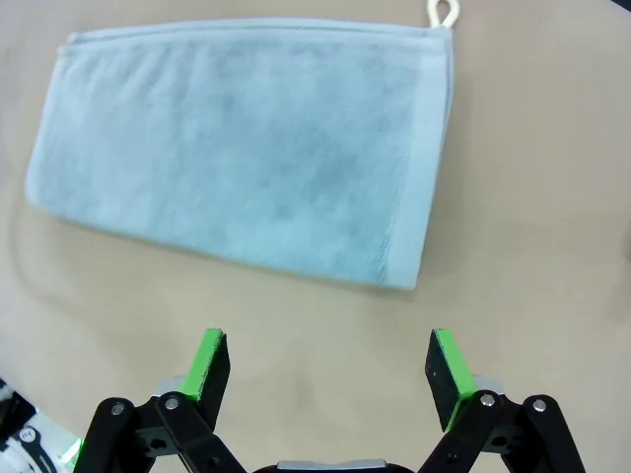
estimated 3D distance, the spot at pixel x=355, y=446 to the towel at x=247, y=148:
256 mm
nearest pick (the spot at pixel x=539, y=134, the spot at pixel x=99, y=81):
The spot at pixel x=539, y=134
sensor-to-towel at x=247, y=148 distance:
236 mm
